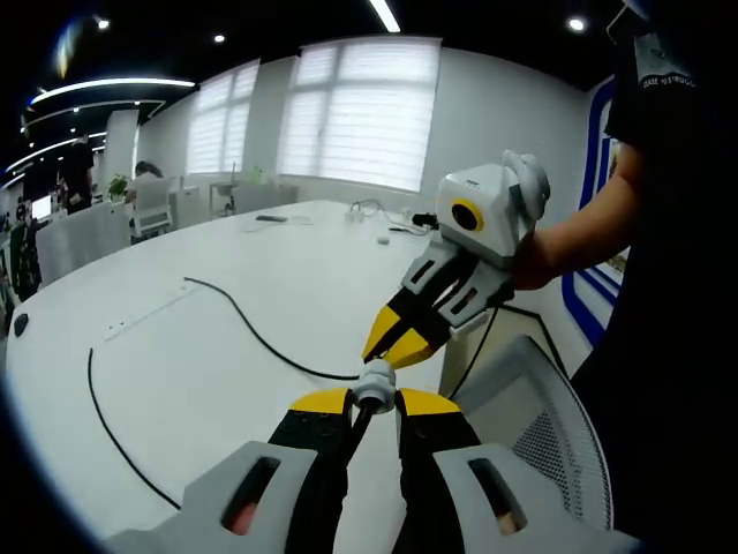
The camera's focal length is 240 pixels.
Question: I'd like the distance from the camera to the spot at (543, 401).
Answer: around 7.1 inches

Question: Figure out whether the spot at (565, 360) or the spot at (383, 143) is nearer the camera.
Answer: the spot at (565, 360)

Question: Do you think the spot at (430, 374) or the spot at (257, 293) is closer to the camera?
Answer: the spot at (430, 374)

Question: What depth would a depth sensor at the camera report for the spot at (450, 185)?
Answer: around 6.3 inches

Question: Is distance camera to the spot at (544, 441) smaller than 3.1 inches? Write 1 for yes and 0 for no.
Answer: 0

